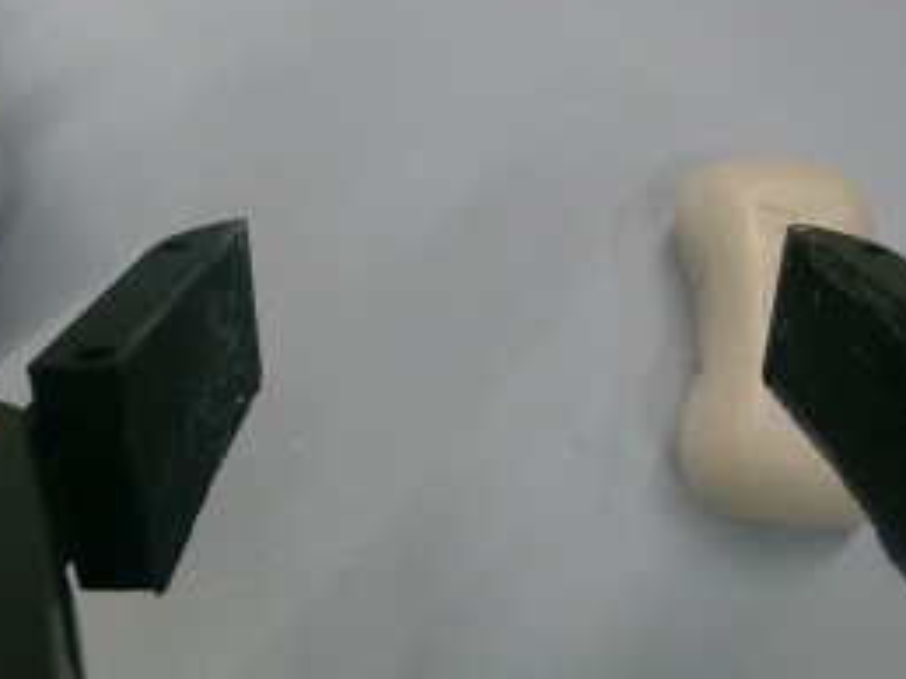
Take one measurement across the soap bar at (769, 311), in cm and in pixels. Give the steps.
Real size ≈ 8.9 cm
Endpoints: (762, 518), (775, 158)
Size in pixels = √((775 - 762)² + (518 - 158)²) = 360 px
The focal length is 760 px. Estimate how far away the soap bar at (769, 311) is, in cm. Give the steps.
Distance from the camera = focal length · real size / size in pixels = 760 · 8.9 / 360 = 18.8 cm
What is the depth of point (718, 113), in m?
0.23
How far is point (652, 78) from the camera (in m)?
0.24
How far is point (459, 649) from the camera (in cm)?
18.2
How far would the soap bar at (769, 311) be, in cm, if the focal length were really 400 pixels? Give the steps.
Distance from the camera = focal length · real size / size in pixels = 400 · 8.9 / 360 = 9.9 cm
